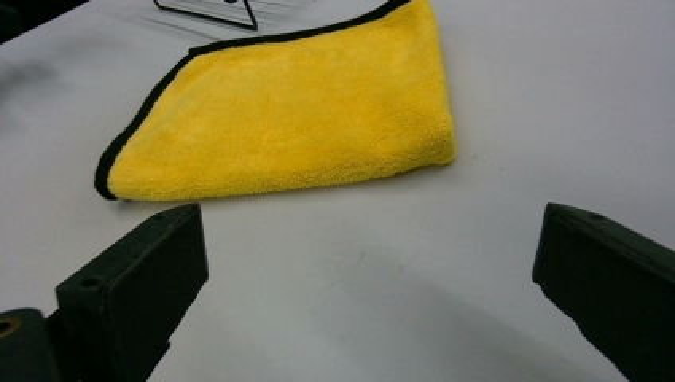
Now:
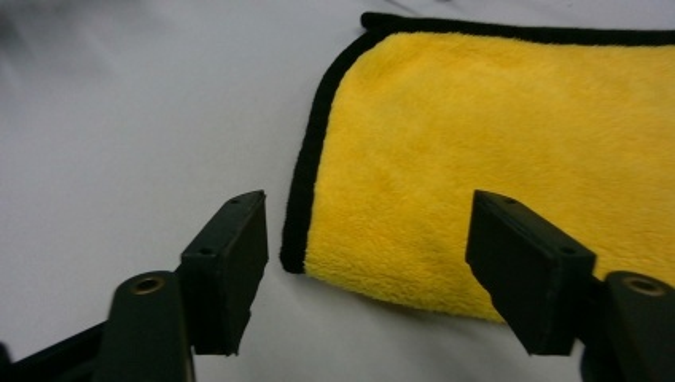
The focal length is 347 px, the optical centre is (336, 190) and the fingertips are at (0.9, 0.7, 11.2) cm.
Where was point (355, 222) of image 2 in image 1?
[140, 159]
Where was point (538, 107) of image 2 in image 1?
[271, 77]
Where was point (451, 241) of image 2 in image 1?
[194, 156]
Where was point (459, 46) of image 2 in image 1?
[235, 55]
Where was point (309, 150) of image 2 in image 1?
[127, 131]
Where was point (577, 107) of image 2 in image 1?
[292, 72]
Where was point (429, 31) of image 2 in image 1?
[216, 50]
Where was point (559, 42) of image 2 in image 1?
[293, 38]
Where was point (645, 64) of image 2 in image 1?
[338, 40]
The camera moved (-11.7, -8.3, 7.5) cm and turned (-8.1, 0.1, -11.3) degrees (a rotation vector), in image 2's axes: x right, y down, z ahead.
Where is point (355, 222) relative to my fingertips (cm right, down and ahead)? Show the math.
Match in image 1: (140, 159)
Lens distortion: small
Corrected for the turn = (140, 159) rotated by (8.1, -0.1, 11.3) degrees = (148, 69)
Parallax in x = 148 - 355 = -207 px
Pixels from centre = 148 - 336 = -188 px
Depth = (focal length · move right - pixels from centre · move ahead) / parallax = (347 · (-11.7) - (-188) · 7.5) / (-207) = (-4059.9 - (-1410)) / (-207) = -2649.9 / (-207) = 12.8 cm
Right of the camera = (x - centre x) · depth / focal length = (355 - 336) · 12.8 / 347 = 0.7 cm
Down from the camera = (y - centre y) · depth / focal length = (222 - 190) · 12.8 / 347 = 1.2 cm
From the fingertips = (right, down, depth) - fingertips = (0.7, 1.2, 12.8) - (0.9, 0.7, 11.2) = (-0.2, 0.5, 1.6) cm
If I closed now, would that point be between the fingertips? maybe
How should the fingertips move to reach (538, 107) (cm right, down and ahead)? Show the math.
Match in image 1: (271, 77)
Lens distortion: small
Corrected for the turn = (271, 77) rotated by (8.1, -0.1, 11.3) degrees = (296, 8)
Parallax in x = 296 - 538 = -242 px
Pixels from centre = 296 - 336 = -40 px
Depth = (focal length · move right - pixels from centre · move ahead) / parallax = (347 · (-11.7) - (-40) · 7.5) / (-242) = (-4059.9 - (-300)) / (-242) = -3759.9 / (-242) = 15.5 cm
Right of the camera = (x - centre x) · depth / focal length = (538 - 336) · 15.5 / 347 = 9.0 cm
Down from the camera = (y - centre y) · depth / focal length = (107 - 190) · 15.5 / 347 = -3.7 cm
From the fingertips = (right, down, depth) - fingertips = (9.0, -3.7, 15.5) - (0.9, 0.7, 11.2) = (8.1, -4.4, 4.3) cm
If I closed now, would that point be between the fingertips? no
